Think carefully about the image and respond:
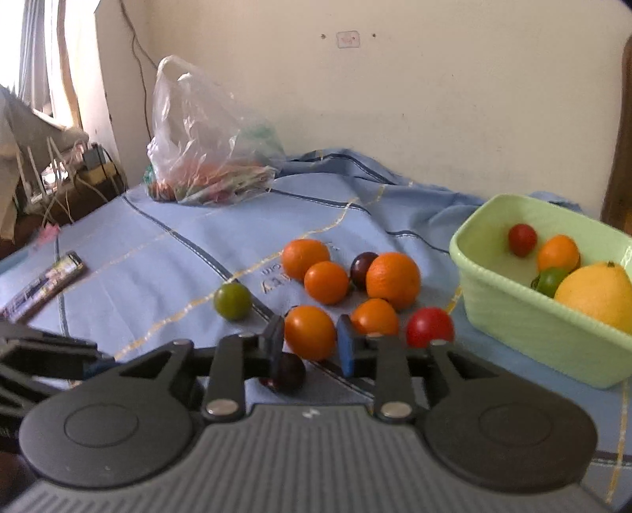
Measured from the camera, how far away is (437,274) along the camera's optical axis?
0.725ft

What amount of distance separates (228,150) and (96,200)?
468 mm

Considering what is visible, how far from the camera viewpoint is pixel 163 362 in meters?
0.076

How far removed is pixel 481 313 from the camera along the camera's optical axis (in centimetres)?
15.6

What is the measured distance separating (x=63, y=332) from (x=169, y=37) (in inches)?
25.98

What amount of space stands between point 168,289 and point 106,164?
589 millimetres

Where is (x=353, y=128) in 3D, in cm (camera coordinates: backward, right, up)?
(-38.9, 6.3, 17.6)

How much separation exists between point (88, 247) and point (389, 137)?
457 millimetres

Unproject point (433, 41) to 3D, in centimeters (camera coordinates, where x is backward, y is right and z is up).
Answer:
(-25.5, 14.5, 24.6)

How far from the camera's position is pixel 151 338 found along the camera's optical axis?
190mm

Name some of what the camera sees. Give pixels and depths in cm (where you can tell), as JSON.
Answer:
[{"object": "flat packet", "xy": [44, 290]}, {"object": "clear plastic bag", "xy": [198, 158]}, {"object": "small orange fruit", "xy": [310, 332], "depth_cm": 15.1}, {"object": "red tomato", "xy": [429, 326], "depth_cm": 14.7}, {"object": "large yellow-orange fruit", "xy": [597, 296]}, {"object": "green tomato", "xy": [232, 301], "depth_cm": 19.4}]

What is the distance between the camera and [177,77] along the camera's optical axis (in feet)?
1.062

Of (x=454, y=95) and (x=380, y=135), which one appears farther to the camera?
(x=380, y=135)

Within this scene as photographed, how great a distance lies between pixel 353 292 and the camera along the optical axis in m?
0.214

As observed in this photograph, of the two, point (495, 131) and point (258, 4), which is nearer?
point (495, 131)

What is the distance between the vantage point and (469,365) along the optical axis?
72mm

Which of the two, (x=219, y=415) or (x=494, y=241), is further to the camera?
(x=494, y=241)

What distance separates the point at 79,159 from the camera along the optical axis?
0.608 metres
